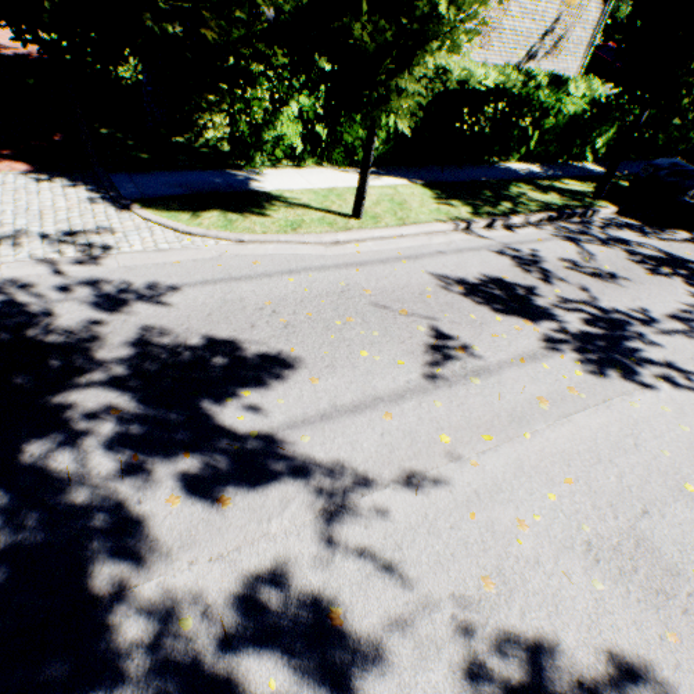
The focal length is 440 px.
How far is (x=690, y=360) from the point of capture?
254 inches

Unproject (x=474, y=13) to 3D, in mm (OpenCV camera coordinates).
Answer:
(1530, -4063, 5573)

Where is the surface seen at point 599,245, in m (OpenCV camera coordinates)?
(5.09, -2.05, 9.38)

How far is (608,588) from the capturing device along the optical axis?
359 cm

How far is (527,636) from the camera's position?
319 cm

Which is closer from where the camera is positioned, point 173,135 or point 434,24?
point 434,24

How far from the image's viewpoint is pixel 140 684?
2.53m

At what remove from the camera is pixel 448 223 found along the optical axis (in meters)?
8.72

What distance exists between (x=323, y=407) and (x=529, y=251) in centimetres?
598

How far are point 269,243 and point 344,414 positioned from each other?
371 centimetres

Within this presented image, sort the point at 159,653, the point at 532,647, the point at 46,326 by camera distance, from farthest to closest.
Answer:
the point at 46,326
the point at 532,647
the point at 159,653

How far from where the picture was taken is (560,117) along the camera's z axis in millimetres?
12709

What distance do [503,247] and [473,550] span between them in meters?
6.35

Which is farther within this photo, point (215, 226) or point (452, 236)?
point (452, 236)

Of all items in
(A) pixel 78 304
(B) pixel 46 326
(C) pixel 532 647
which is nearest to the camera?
(C) pixel 532 647

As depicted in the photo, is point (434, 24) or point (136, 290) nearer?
point (136, 290)

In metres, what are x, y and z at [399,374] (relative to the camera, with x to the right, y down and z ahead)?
(0.59, 0.32, 5.15)

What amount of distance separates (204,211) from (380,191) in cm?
387

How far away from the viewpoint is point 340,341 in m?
5.43

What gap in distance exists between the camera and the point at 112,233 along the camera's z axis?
645 centimetres

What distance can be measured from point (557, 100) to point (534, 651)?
13.3 m

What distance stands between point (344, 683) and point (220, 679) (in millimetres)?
765

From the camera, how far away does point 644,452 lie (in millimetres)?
4860
